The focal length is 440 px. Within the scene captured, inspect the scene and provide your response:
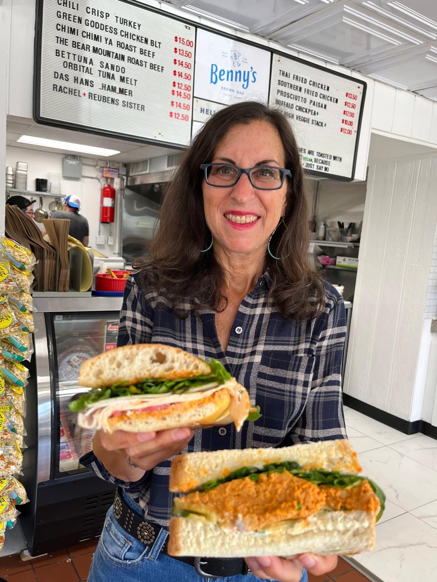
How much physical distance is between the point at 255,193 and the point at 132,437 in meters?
0.76

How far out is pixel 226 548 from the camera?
0.86m

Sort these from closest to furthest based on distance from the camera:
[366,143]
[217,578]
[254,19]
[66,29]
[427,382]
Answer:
[217,578] < [66,29] < [254,19] < [366,143] < [427,382]

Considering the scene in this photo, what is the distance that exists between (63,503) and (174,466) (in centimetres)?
200

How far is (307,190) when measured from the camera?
5.04ft

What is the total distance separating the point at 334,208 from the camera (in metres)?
6.85

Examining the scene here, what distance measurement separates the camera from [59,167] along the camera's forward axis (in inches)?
206

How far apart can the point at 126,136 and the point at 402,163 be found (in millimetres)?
3402

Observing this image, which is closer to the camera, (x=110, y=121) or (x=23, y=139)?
(x=110, y=121)

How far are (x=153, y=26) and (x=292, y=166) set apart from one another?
6.34 feet

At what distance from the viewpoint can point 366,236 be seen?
527 cm

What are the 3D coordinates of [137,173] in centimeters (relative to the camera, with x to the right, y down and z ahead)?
(-88, -128, 474)

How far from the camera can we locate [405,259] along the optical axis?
15.8 ft

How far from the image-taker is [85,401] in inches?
34.5

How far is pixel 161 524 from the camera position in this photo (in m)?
1.16

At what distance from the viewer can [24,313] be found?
2.29m

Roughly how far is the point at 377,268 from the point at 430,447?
6.54 feet

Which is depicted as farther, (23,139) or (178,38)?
(23,139)

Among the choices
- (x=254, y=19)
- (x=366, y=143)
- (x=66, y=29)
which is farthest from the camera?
(x=366, y=143)

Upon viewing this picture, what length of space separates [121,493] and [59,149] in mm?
4319

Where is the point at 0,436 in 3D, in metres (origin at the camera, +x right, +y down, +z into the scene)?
(-1.10, 0.73, 2.21)

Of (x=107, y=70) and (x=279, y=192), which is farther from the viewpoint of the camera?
(x=107, y=70)

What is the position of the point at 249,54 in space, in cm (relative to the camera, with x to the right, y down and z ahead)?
(22, -171, 317)
